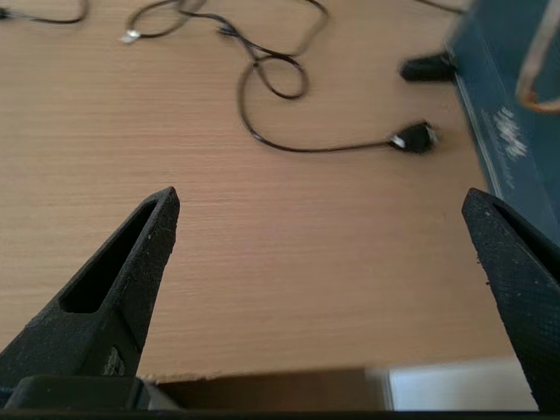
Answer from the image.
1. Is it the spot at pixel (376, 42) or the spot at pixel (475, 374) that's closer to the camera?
The spot at pixel (475, 374).
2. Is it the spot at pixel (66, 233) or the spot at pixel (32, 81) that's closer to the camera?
The spot at pixel (66, 233).
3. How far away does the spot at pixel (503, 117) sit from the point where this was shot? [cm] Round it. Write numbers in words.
Thirty-four centimetres.
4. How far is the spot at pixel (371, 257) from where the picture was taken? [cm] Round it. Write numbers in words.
Thirty-two centimetres.
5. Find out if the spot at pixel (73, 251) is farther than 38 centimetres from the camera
No.
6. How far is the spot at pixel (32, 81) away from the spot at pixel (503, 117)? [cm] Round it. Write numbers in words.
Forty-five centimetres.
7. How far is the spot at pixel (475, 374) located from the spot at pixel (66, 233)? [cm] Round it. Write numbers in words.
Thirty-five centimetres.
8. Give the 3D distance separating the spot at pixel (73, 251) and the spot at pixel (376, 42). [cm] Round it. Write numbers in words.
Thirty-nine centimetres.
